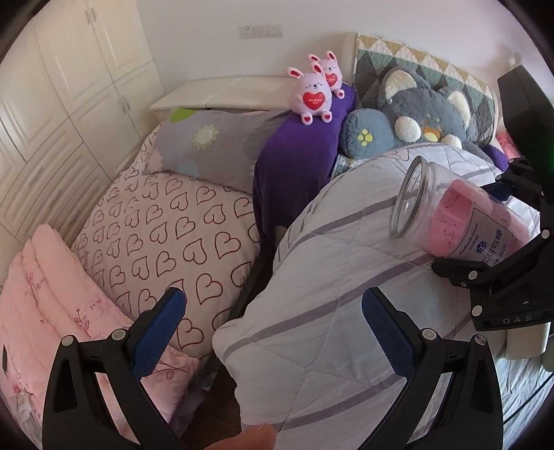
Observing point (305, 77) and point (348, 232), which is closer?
point (348, 232)

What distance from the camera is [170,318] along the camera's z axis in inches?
3.46

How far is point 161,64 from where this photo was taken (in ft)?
3.67

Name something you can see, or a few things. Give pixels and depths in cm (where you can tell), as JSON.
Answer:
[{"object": "purple cushion", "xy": [294, 156], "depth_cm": 45.1}, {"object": "cup", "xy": [450, 215], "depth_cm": 10.3}, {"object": "pink folded blanket", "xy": [51, 312]}, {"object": "heart-print pillow", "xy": [166, 235], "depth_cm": 70.7}, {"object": "grey plush", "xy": [422, 114], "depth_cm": 51.6}]

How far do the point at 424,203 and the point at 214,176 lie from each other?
2.542ft

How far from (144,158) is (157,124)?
72.0 cm

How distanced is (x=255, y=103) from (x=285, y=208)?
0.60 meters

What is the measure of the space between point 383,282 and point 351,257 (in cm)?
3.1

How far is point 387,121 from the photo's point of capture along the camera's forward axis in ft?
1.92

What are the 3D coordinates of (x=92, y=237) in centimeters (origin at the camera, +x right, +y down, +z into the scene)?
(-86.1, 4.4, 75.4)

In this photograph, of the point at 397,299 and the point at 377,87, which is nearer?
the point at 397,299

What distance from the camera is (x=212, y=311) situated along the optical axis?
0.56m

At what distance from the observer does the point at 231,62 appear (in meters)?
1.00

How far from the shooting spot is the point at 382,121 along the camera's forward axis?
1.908 ft

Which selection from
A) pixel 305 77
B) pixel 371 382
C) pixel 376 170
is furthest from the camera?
pixel 305 77

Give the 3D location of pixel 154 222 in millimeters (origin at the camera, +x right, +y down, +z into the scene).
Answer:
(-460, -22, 745)

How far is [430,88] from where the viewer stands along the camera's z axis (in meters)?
0.47

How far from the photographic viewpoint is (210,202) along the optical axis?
0.76 m
